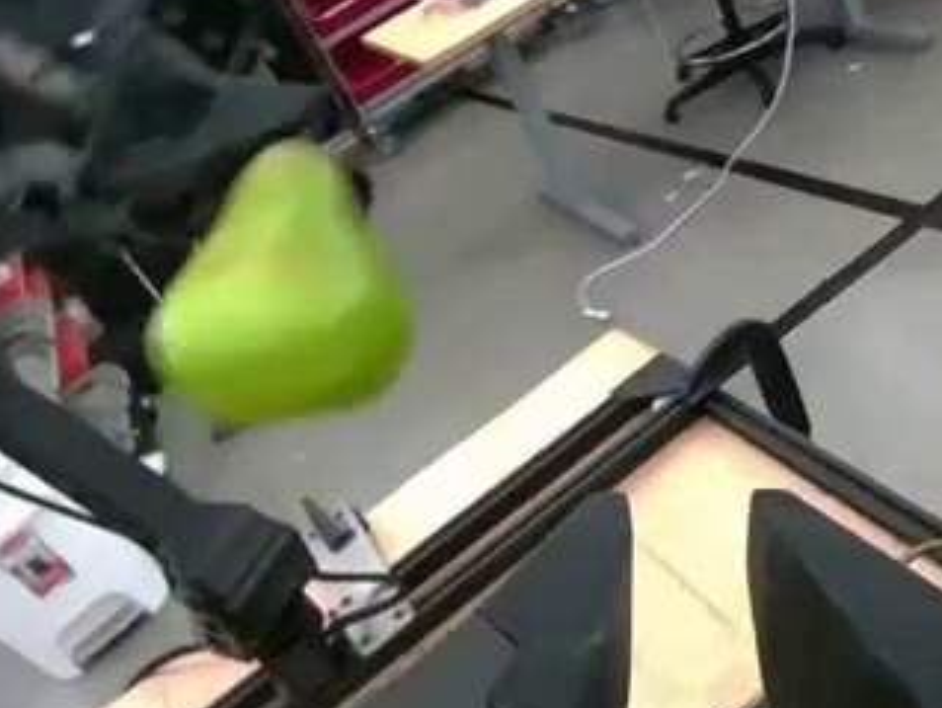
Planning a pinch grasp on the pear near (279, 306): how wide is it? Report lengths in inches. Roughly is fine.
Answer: 3
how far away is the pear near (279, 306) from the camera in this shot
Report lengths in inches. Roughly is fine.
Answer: 11
